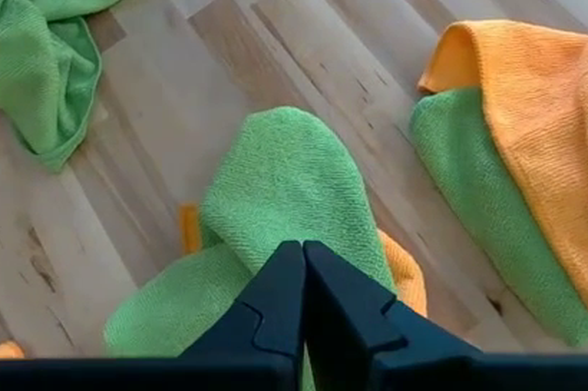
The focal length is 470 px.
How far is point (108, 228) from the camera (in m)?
0.323
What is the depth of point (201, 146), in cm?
32.7
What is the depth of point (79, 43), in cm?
35.5
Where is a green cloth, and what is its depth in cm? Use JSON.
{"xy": [6, 45], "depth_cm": 30.2}
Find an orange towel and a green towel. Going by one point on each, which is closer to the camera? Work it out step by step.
Orange towel: at (402, 264), depth ~ 26.1 cm
Green towel: at (449, 132), depth ~ 28.8 cm
Depths: 26.1 < 28.8
Answer: orange towel
